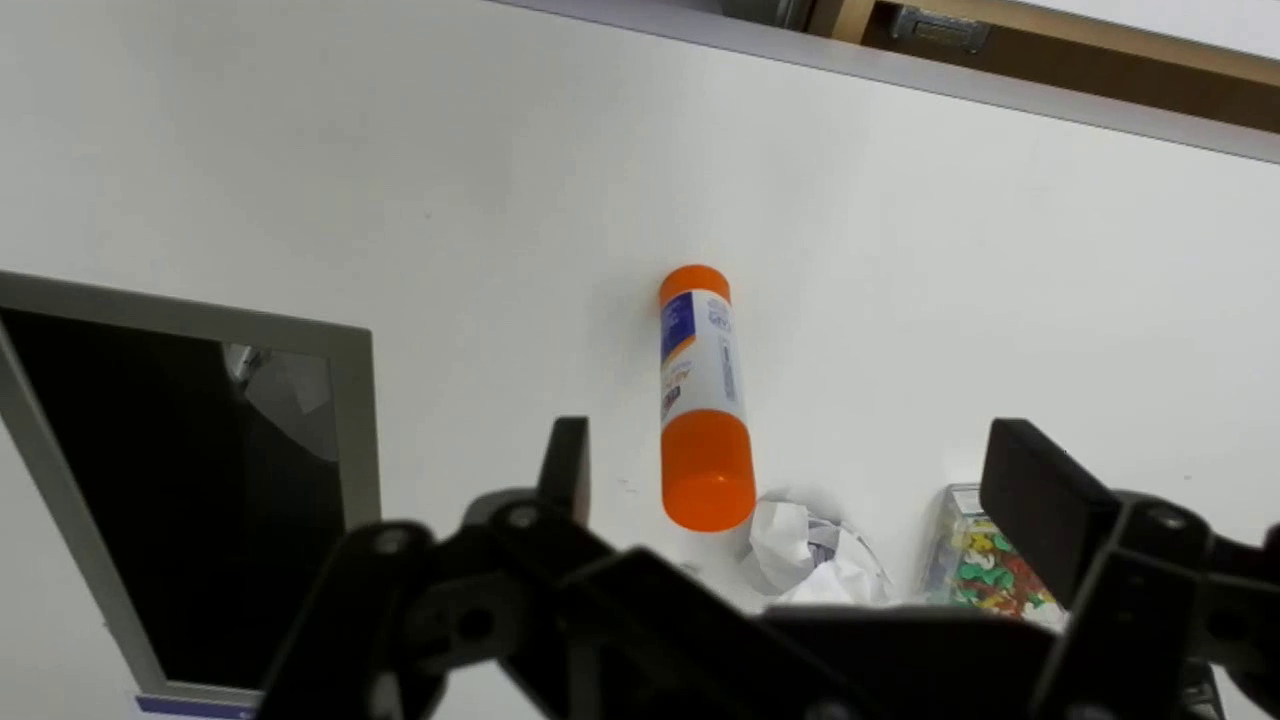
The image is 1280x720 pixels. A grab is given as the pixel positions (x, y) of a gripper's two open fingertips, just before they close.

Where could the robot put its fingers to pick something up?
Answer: [[625, 430], [783, 422]]

